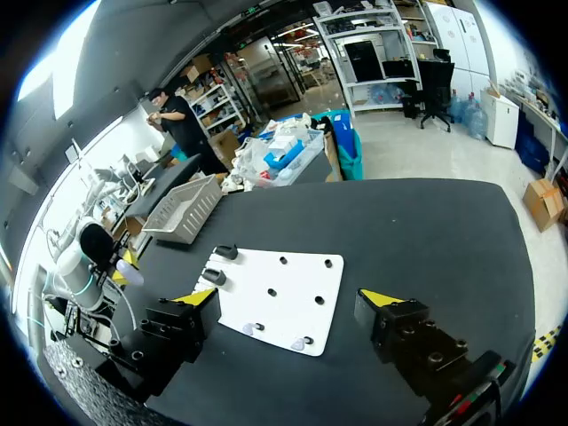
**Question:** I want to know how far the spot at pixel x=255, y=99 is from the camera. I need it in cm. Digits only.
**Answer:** 313

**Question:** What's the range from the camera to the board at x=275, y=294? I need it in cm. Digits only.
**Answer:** 28

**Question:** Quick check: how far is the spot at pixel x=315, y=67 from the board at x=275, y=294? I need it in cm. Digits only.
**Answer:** 558

